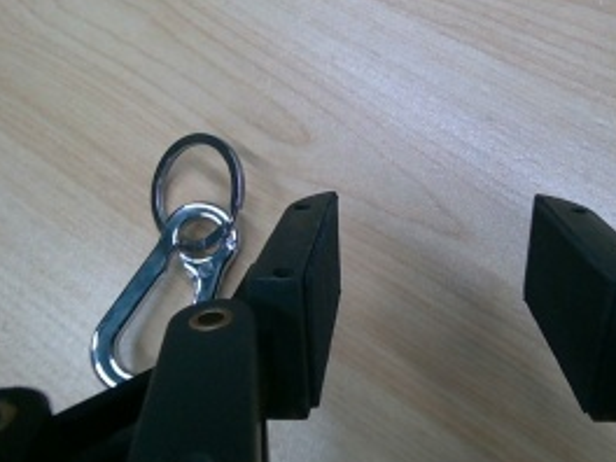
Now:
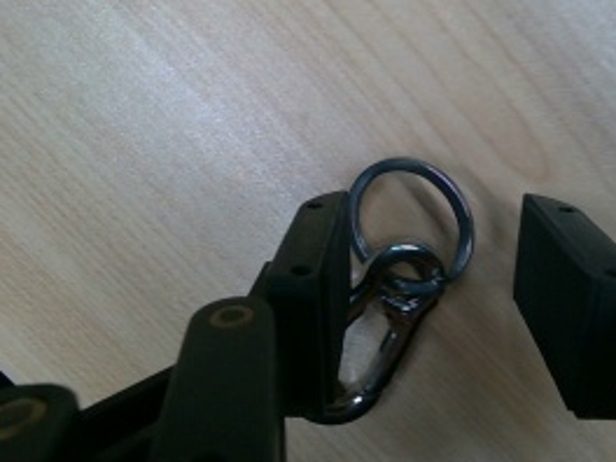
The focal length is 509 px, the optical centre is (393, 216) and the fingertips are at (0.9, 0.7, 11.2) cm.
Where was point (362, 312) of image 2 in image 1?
[165, 270]
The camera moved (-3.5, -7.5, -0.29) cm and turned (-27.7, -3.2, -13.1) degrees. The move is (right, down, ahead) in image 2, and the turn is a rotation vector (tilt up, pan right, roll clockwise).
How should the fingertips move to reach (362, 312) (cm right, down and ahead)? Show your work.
In image 1: (165, 270)
Lens distortion: small
With the camera's turn undone = (165, 270) rotated by (27.7, 3.2, 13.1) degrees = (202, -38)
Parallax in y = -38 - 312 = -350 px
Pixels from centre = -38 - 216 = -254 px
Depth = (focal length · move down - pixels from centre · move ahead) / parallax = (509 · (-7.5) - (-254) · (-0.29)) / (-350) = (-3817.5 - 73.66) / (-350) = -3891.16 / (-350) = 11.1 cm
Right of the camera = (x - centre x) · depth / focal length = (362 - 393) · 11.1 / 509 = -0.7 cm
Down from the camera = (y - centre y) · depth / focal length = (312 - 216) · 11.1 / 509 = 2.1 cm
From the fingertips = (right, down, depth) - fingertips = (-0.7, 2.1, 11.1) - (0.9, 0.7, 11.2) = (-1.6, 1.4, -0.1) cm
Would the fingertips close on that exact spot? maybe
